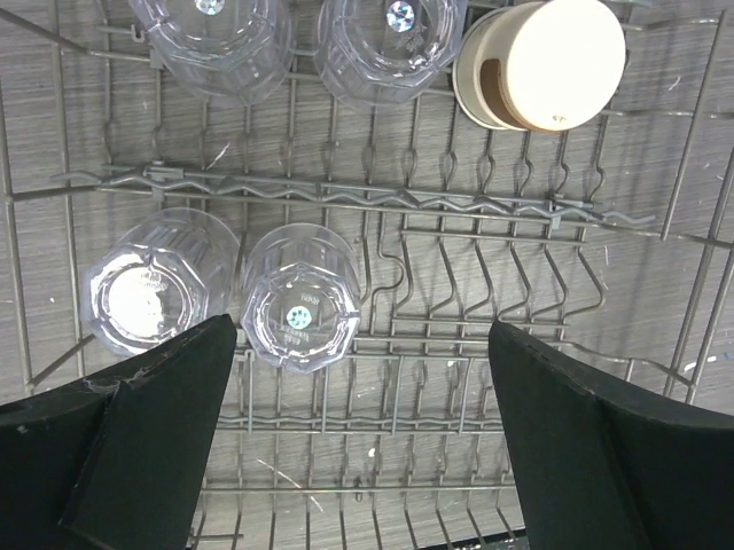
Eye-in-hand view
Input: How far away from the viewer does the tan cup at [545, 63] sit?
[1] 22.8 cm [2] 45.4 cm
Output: [1]
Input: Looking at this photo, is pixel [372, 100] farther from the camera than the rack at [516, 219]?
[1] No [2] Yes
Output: [1]
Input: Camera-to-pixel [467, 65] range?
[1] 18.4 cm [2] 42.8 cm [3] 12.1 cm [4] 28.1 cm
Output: [4]
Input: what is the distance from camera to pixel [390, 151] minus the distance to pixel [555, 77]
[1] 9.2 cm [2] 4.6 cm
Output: [1]
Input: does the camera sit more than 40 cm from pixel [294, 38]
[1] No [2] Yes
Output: [1]
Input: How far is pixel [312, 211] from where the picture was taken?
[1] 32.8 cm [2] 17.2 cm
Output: [1]
